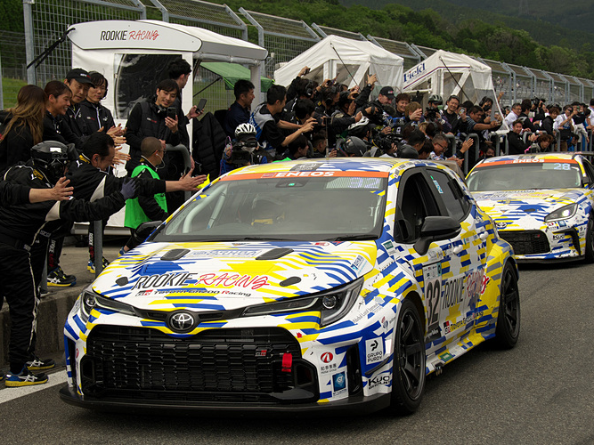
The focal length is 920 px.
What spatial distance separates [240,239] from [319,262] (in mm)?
819

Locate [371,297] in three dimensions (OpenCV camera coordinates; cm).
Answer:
(41, 42, 507)

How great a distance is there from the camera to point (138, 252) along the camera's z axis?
18.8 feet

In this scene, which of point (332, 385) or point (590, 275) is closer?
point (332, 385)

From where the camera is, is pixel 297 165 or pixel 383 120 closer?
pixel 297 165

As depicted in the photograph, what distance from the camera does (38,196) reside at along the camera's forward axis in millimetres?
5868

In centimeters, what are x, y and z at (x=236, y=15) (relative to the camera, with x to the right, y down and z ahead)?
(-109, -373, 1653)

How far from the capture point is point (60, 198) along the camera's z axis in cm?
583

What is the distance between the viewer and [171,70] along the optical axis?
33.4 ft

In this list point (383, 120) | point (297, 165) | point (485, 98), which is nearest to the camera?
point (297, 165)

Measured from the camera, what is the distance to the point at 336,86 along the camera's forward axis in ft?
46.6

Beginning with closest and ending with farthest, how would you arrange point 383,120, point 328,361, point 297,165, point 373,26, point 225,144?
point 328,361, point 297,165, point 225,144, point 383,120, point 373,26

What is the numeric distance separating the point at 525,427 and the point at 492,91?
19.9 meters

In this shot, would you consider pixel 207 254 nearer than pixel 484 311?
Yes

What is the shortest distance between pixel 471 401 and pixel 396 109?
10779 mm

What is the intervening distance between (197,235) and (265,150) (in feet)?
16.2

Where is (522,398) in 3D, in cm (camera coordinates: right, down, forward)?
(142, 111, 578)

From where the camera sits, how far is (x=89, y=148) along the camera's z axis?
22.5ft

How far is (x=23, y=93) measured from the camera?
6946 millimetres

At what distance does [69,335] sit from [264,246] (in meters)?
1.25

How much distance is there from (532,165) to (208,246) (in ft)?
29.1

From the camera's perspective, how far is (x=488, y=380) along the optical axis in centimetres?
626

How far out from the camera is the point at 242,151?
10391 millimetres
